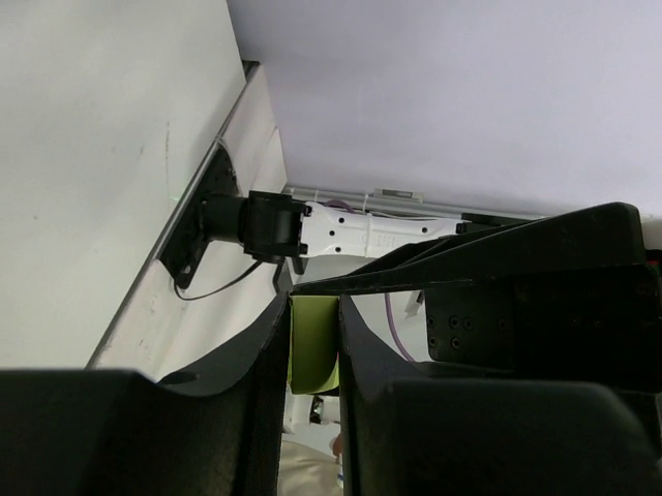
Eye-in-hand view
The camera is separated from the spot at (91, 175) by 34.9 cm.
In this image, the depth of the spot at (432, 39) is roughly 57.8 cm.
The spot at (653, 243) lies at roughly 12.4 cm from the camera.
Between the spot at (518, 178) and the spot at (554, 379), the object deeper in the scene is the spot at (518, 178).
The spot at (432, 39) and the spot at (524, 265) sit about 54.3 cm from each other.
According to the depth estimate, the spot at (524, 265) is 13.8 cm from the camera.
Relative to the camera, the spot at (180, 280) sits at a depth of 50.5 cm.
